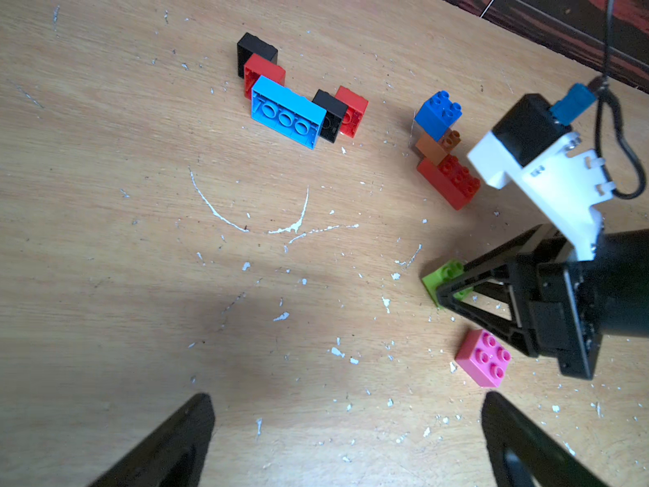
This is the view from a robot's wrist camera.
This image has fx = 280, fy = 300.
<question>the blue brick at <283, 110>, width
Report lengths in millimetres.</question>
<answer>About 38 mm</answer>
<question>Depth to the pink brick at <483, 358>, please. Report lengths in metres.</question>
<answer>About 0.228 m</answer>
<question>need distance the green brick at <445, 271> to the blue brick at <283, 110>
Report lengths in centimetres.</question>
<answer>About 19.6 cm</answer>
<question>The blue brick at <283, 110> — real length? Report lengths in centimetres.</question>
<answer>About 6.7 cm</answer>
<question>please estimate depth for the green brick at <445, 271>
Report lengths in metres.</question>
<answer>About 0.241 m</answer>
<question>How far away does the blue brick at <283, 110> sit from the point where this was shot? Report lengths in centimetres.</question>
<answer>About 24.8 cm</answer>
